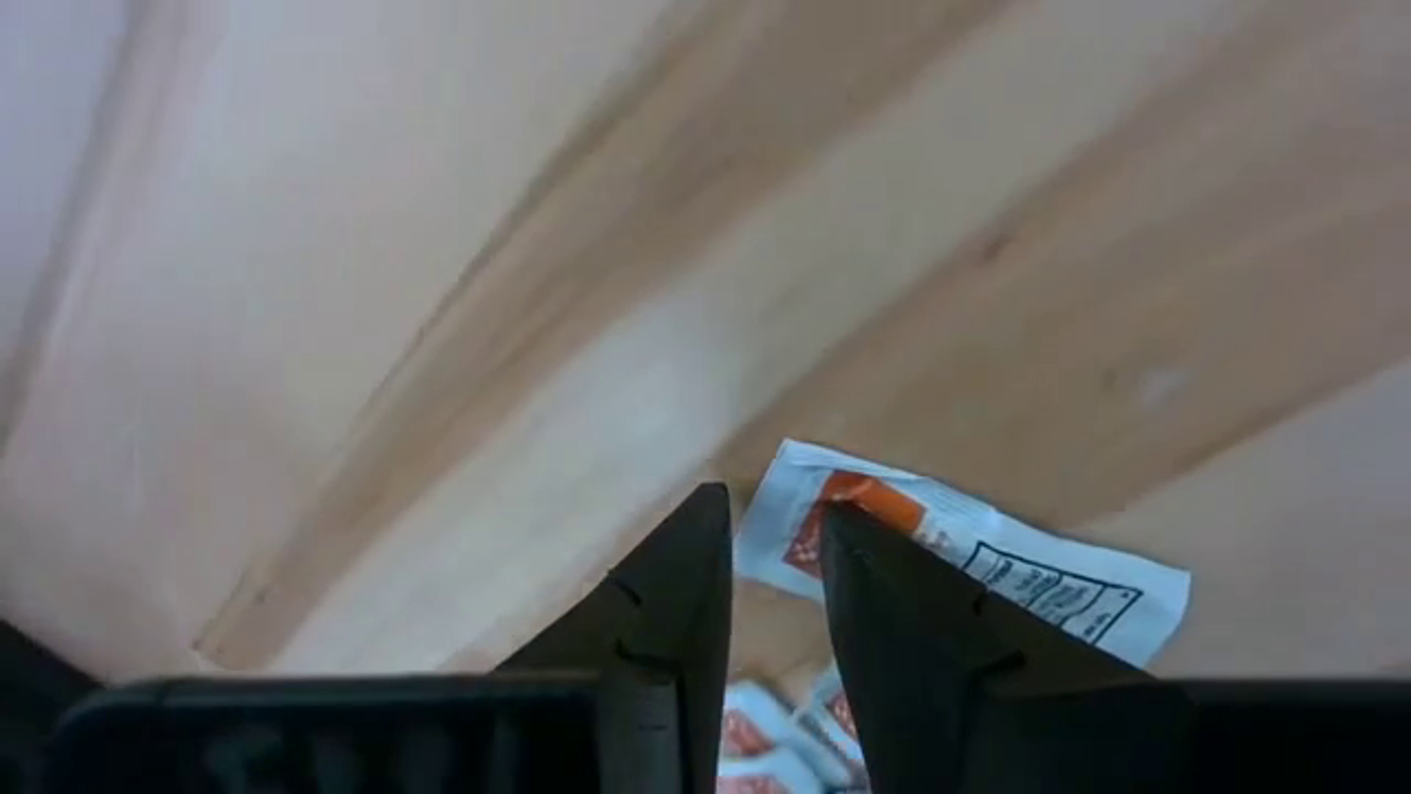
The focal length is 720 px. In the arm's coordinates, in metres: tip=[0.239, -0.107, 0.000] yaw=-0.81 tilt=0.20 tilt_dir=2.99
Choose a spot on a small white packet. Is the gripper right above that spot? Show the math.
Small white packet: pixel (761, 728)
Where the gripper would land: (782, 496)
Gap right in the image ≈ -0.001 m
Gap up in the image ≈ -0.058 m
Image right, in the arm's axes = (cos(yaw), sin(yaw)) = (cos(-0.81), sin(-0.81)) = (0.689, -0.724)
Image up, in the arm's axes = (-sin(yaw), cos(yaw)) = (0.724, 0.689)
Move = gap right · image right + gap up · image up = -0.001 · (0.689, -0.724) + (-0.058) · (0.724, 0.689) = (-0.043, -0.039) m
Goal = tip + move = (0.239, -0.107) + (-0.043, -0.039) = (0.196, -0.146) m
Distance to move = √((-0.043)² + (-0.039)²) = 0.058 m
Lined up (within 0.02 m)? 0.058 ≥ 0.02, so no
